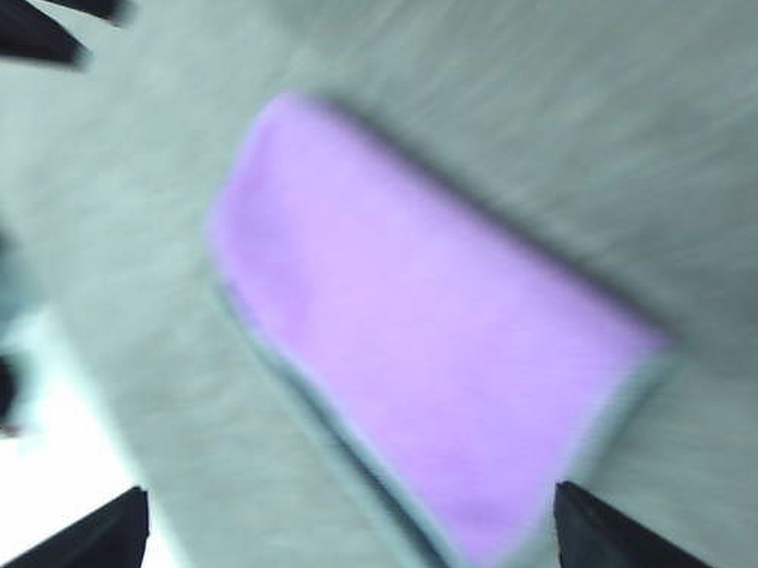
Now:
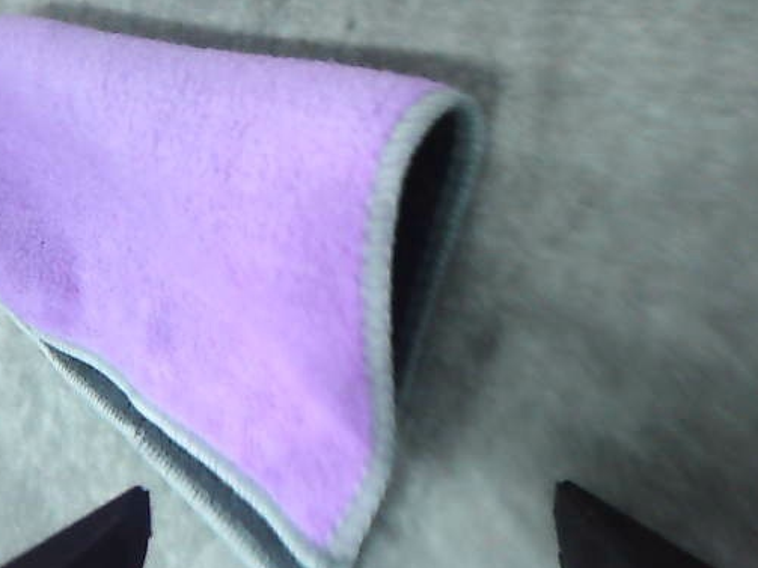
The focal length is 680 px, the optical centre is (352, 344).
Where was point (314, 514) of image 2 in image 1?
[468, 547]
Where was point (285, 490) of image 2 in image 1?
[449, 524]
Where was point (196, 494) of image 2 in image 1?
[367, 499]
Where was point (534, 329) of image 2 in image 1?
[651, 492]
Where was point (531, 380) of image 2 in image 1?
[639, 520]
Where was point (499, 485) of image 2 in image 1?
out of view
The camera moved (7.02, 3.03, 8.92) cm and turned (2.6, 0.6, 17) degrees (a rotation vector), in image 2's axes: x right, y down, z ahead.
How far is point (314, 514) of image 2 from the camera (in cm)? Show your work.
Same point in image 1: (468, 547)
Lens distortion: small
Corrected for the turn = (468, 547) rotated by (-2.6, -0.6, -17) degrees = (522, 538)
Shift in x = 522 - 314 = 208 px
Pixels from centre = 522 - 352 = 170 px
Depth = (focal length · move right - pixels from centre · move ahead) / shift = (680 · 7.02 - 170 · 8.92) / 208 = (4773.6 - 1516.4) / 208 = 3257.2 / 208 = 15.7 cm
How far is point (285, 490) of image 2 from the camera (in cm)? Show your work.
Same point in image 1: (449, 524)
Lens distortion: small
Corrected for the turn = (449, 524) rotated by (-2.6, -0.6, -17) degrees = (496, 521)
Shift in x = 496 - 285 = 211 px
Pixels from centre = 496 - 352 = 144 px
Depth = (focal length · move right - pixels from centre · move ahead) / shift = (680 · 7.02 - 144 · 8.92) / 211 = (4773.6 - 1284.48) / 211 = 3489.12 / 211 = 16.5 cm
